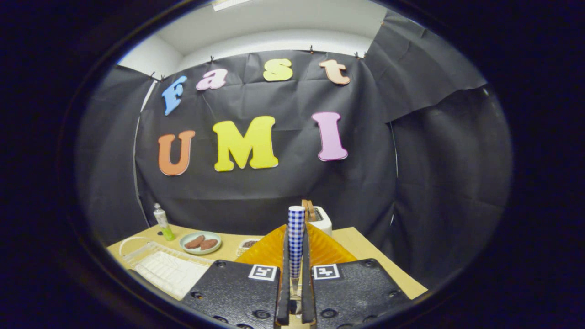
> What is the depth value of the green plate at <201, 242>? [millimeters] A rough figure will do. Return JSON.
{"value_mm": 477}
> What's the z-distance of the wooden table at <365, 251> from the camera? [millimeters] A rough figure will do. Return JSON.
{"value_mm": 412}
> Check whether the distance from the camera to the surface at <285, 62> is below 400 millimeters. Return JSON.
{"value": false}
> I need to know if the surface at <228, 230> is closer than 900 millimeters to the camera. Return JSON.
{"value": true}
